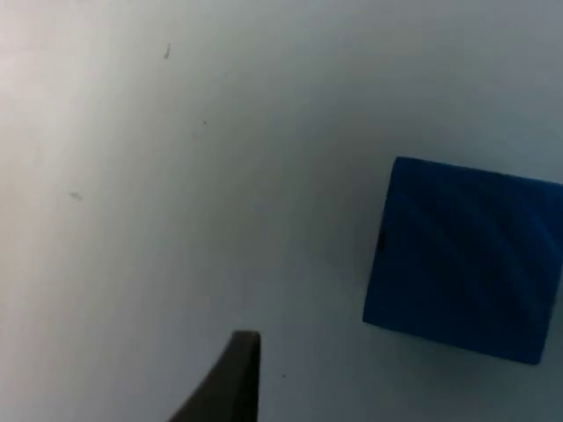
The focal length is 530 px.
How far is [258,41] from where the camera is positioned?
8.81 inches

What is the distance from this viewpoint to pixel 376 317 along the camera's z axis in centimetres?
15.9

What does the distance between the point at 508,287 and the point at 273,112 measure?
0.12 metres

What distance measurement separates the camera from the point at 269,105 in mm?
222

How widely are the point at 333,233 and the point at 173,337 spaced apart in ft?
0.27

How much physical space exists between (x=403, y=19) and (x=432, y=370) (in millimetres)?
136

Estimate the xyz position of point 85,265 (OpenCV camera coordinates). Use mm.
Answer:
(-87, 18, 241)

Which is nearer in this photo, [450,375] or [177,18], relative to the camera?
[450,375]

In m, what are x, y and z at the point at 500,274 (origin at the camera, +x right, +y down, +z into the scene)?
(0.062, 0.014, 0.153)

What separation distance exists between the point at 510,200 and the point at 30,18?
223mm

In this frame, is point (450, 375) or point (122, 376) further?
point (122, 376)

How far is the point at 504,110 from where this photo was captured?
20.1 cm

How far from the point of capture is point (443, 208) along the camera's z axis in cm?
15.6

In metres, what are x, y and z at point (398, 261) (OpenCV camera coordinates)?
(0.035, 0.010, 0.159)

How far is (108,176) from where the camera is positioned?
9.39 inches

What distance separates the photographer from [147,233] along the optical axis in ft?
0.77

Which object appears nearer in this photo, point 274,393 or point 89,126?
point 274,393

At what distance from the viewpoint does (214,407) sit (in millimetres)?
82

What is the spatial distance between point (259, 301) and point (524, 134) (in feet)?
0.40

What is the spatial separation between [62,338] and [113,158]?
84mm

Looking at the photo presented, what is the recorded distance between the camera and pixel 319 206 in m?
0.22
